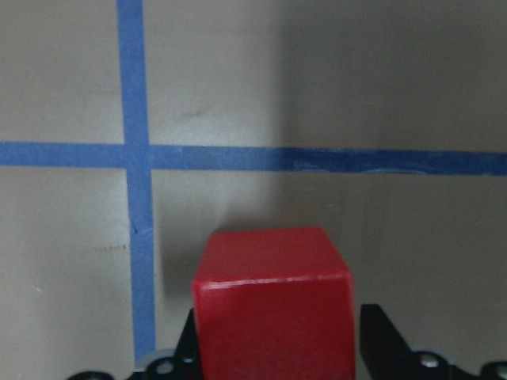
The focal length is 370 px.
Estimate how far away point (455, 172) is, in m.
0.158
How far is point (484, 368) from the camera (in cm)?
10.1
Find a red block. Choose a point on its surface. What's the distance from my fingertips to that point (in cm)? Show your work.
Where the fingertips would meet: pixel (284, 322), depth ~ 16.0 cm
Red block: pixel (272, 289), depth ~ 11.7 cm
Forward = object depth - fingertip depth = 11.7 - 16.0 = -4.3 cm
Right of the fingertips ~ -0.7 cm
Down from the fingertips ~ -2.6 cm
Distance = sqrt(forward**2 + right**2 + down**2) = sqrt((-4.3)**2 + (-0.7)**2 + (-2.6)**2) = 5.1 cm
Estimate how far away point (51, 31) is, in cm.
14.2
